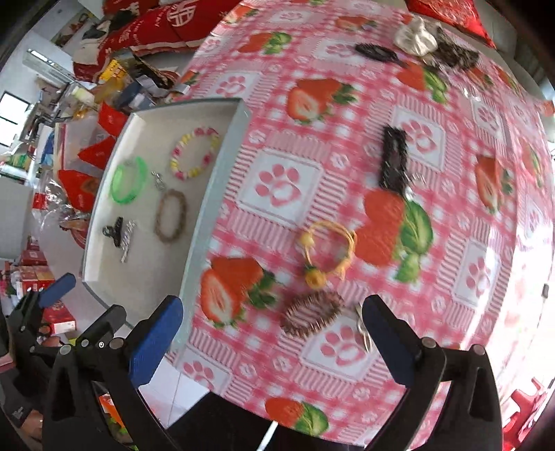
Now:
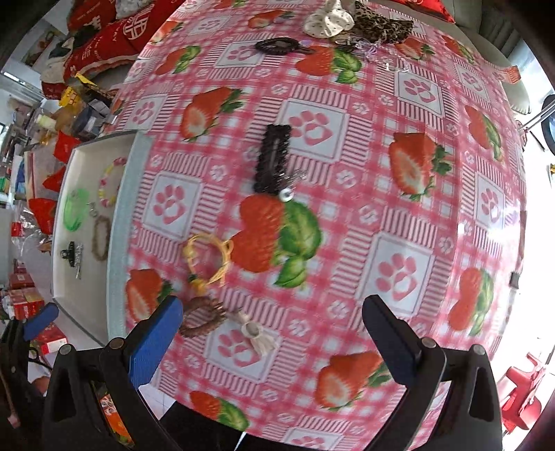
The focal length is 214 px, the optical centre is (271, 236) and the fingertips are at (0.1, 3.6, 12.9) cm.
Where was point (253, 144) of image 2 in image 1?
[371, 140]
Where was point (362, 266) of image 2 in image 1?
[458, 265]
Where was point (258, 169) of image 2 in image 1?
[382, 165]
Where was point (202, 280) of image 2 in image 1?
[320, 272]
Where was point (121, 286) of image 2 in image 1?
[199, 274]
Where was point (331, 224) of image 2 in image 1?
[439, 226]
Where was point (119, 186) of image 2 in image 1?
[213, 157]
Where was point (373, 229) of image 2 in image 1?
[466, 234]
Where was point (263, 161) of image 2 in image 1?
[386, 158]
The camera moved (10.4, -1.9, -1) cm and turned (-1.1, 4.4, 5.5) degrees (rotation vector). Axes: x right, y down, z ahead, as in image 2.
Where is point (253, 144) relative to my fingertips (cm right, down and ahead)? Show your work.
In image 1: (371, 140)
Lens distortion: too large to triangulate
Depth by eye ≈ 21.3 cm
Right of the camera ≈ -2.0 cm
Down from the camera ≈ -9.9 cm
Offset = (right, down, depth) - fingertips = (-2.0, -9.9, 21.3) - (0.1, 3.6, 12.9) = (-2.1, -13.5, 8.4) cm
Would closing now pinch that exact spot? no
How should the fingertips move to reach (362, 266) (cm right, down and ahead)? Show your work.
In image 1: (458, 265)
Lens distortion: too large to triangulate
Depth by eye ≈ 18.7 cm
Right of the camera ≈ 8.5 cm
Down from the camera ≈ 2.8 cm
Offset = (right, down, depth) - fingertips = (8.5, 2.8, 18.7) - (0.1, 3.6, 12.9) = (8.4, -0.8, 5.8) cm
Would closing now pinch that exact spot? no
